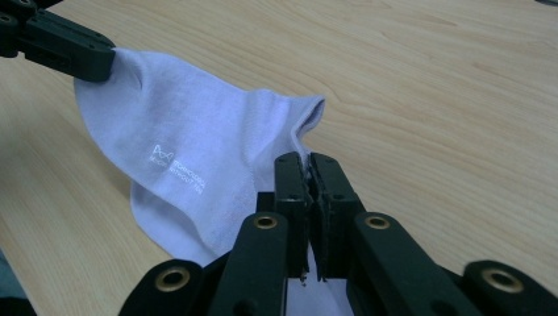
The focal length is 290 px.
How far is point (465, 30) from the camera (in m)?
0.279
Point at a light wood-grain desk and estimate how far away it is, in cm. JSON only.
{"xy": [427, 99], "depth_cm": 23.3}
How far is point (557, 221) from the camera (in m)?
0.167
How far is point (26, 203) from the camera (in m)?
0.215
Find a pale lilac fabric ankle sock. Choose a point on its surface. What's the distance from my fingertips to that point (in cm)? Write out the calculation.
Where the fingertips would meet: at (300, 179), depth ~ 11.2 cm
Pale lilac fabric ankle sock: at (191, 158), depth ~ 16.4 cm
Forward = object depth - fingertip depth = 16.4 - 11.2 = 5.2 cm
Right of the fingertips ~ -5.9 cm
Down from the fingertips ~ -0.8 cm
Total distance = sqrt(forward**2 + right**2 + down**2) = sqrt(5.2**2 + (-5.9)**2 + (-0.8)**2) = 7.9 cm
